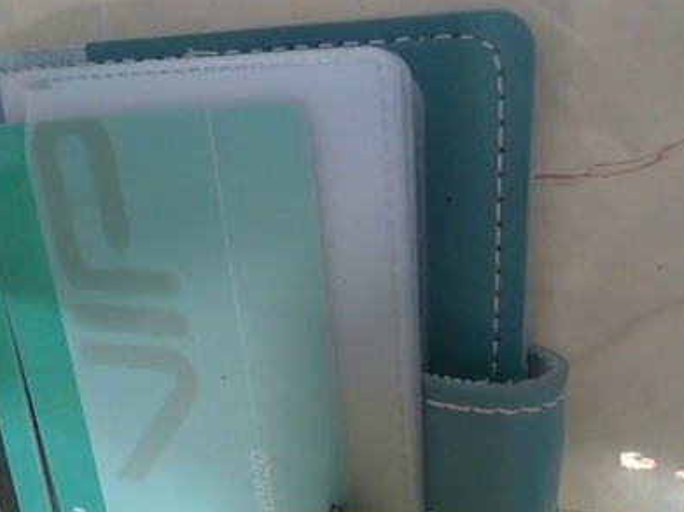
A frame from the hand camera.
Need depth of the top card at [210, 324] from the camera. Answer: Around 3.6 inches.
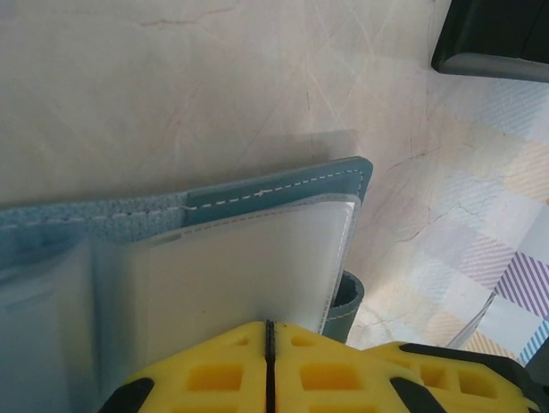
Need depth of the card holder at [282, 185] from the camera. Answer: Around 3.1 inches.
